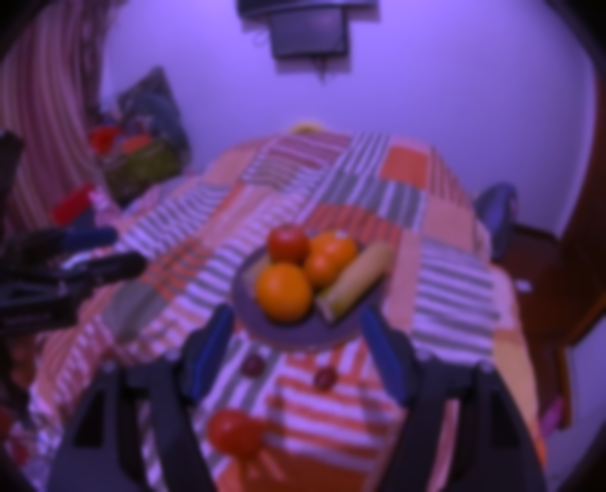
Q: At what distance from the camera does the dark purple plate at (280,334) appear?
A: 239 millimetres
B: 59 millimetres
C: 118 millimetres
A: A: 239 millimetres
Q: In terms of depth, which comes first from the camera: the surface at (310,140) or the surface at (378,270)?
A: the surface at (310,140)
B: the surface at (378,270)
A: B: the surface at (378,270)
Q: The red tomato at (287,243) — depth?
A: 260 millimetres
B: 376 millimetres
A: A: 260 millimetres
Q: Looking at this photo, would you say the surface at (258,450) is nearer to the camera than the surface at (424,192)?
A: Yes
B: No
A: A: Yes
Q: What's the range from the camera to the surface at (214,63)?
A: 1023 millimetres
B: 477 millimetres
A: A: 1023 millimetres
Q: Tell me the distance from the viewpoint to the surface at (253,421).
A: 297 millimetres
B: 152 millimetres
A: B: 152 millimetres
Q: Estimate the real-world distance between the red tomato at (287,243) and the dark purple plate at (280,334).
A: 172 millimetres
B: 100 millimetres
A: B: 100 millimetres
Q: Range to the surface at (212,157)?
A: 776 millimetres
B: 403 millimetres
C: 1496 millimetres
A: C: 1496 millimetres
